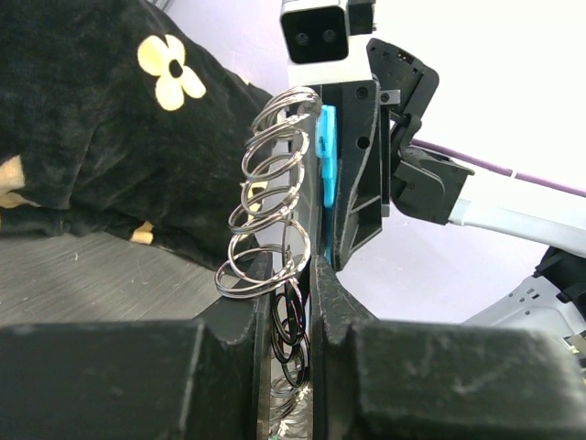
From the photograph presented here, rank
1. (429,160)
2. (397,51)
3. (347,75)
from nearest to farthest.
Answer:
(347,75), (397,51), (429,160)

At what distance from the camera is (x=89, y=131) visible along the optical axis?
37.1 centimetres

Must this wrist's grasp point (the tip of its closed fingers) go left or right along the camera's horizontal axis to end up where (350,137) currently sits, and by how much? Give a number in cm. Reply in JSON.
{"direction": "right", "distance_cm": 3.7}

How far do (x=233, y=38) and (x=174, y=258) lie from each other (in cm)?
45.6

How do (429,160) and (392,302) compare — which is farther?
(392,302)

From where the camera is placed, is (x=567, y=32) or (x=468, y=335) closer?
(x=468, y=335)

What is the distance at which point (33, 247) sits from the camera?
40.3cm

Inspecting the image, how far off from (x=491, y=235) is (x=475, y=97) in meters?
0.269

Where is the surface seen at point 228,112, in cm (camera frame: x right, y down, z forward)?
(-9.7, -16.4, 53.9)

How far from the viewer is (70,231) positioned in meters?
0.455

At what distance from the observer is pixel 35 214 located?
0.399 m

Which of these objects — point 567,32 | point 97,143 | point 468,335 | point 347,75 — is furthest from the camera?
point 567,32

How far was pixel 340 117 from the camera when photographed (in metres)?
0.232

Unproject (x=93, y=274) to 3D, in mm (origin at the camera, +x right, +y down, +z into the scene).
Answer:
(-242, 64, 433)

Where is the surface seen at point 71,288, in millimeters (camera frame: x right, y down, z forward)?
(-248, 75, 399)

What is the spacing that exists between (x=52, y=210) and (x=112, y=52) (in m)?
0.193

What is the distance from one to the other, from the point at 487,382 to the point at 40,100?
1.390ft

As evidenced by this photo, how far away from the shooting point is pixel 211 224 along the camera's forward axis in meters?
0.572

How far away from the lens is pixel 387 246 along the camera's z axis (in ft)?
2.484

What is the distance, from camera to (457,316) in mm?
765

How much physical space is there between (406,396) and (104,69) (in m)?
0.441

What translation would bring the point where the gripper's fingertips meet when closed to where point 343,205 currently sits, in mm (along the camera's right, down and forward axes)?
(30, -26, 48)

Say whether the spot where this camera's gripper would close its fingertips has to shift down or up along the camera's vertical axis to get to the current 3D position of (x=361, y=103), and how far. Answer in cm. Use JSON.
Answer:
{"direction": "up", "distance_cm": 9.0}

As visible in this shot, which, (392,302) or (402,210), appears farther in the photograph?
(392,302)

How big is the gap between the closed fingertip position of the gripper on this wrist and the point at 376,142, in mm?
123

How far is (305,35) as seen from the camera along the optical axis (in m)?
0.231

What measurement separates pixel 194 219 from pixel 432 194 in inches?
14.36
